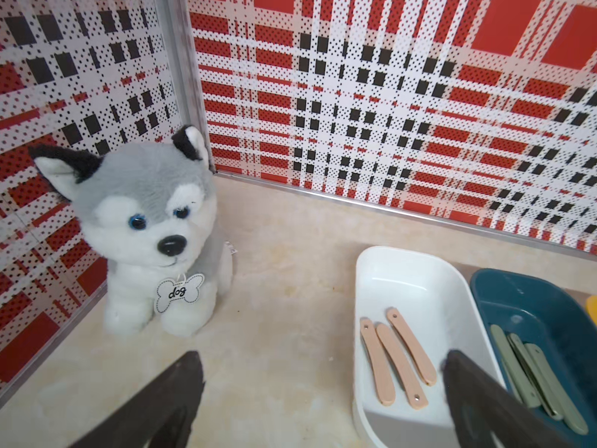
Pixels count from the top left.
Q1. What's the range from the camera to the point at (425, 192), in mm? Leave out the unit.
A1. 576

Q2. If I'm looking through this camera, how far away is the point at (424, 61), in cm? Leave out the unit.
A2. 41

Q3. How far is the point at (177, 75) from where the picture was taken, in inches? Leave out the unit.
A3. 19

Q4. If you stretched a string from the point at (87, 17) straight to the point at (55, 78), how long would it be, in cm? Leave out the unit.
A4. 9

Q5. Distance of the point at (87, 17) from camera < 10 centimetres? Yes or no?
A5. no

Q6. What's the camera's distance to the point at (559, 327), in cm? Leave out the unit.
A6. 35

